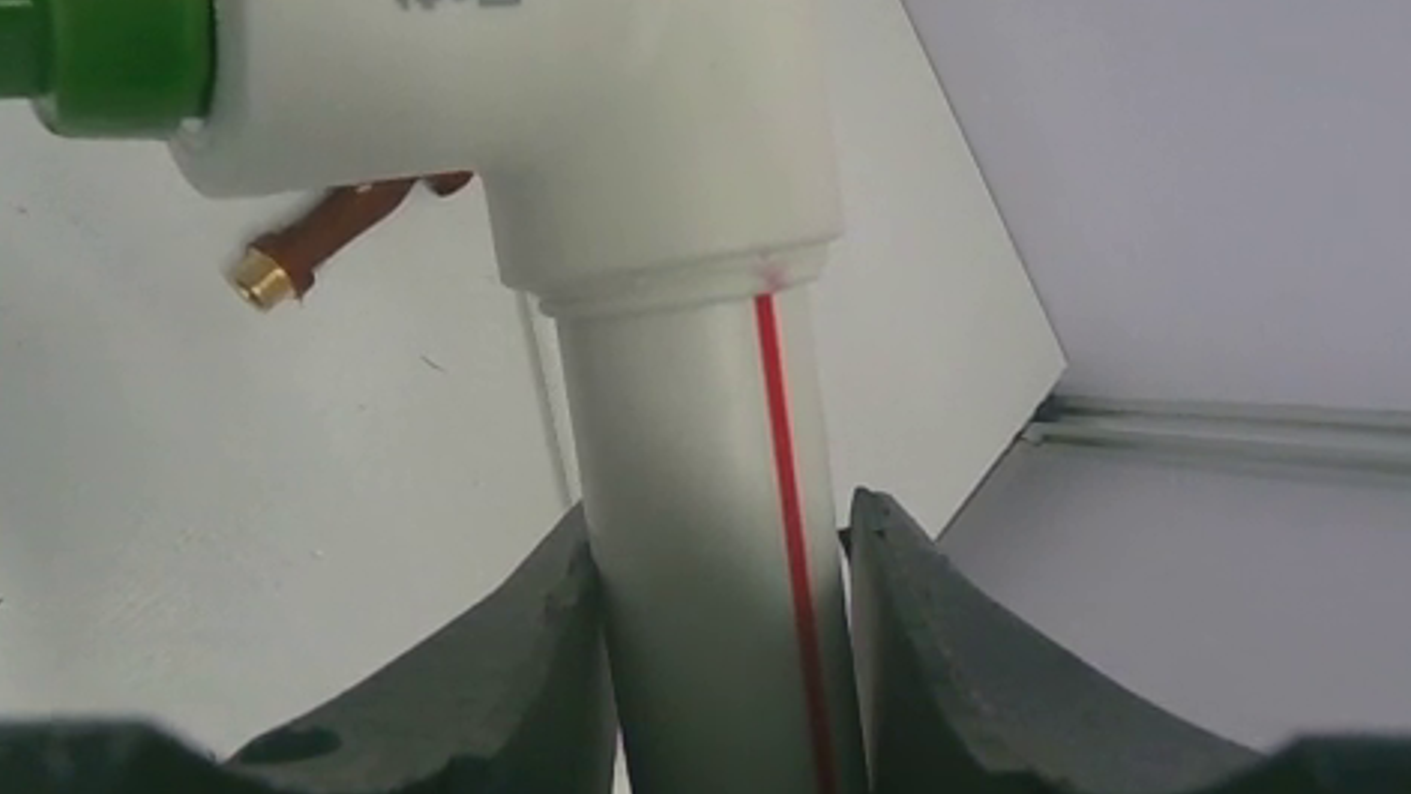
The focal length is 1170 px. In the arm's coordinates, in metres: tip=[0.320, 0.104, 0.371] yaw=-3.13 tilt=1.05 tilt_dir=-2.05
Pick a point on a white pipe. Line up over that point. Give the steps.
White pipe: at (696, 399)
Going straight down, the gripper lands at: (123, 418)
Gap right in the picture ≈ -0.025 m (as if seen from straight overhead; perspective puts the point's pixel right of the landing spot)
Gap up in the picture ≈ 0.015 m
Picture right, in the arm's axes = (cos(yaw), sin(yaw)) = (cos(-3.13), sin(-3.13)) = (-1.000, -0.012)
Picture up, in the arm's axes = (-sin(yaw), cos(yaw)) = (0.012, -1.000)
Move = gap right × picture right + gap up × picture up = -0.025 × (-1.000, -0.012) + 0.015 × (0.012, -1.000) = (0.025, -0.015) m
New position = tip + move = (0.320, 0.104) + (0.025, -0.015) = (0.345, 0.089) m
Distance to move = √(0.025² + (-0.015)²) = 0.029 m
Lined up before the move (within 0.02 m)? 0.029 ≥ 0.02, so no
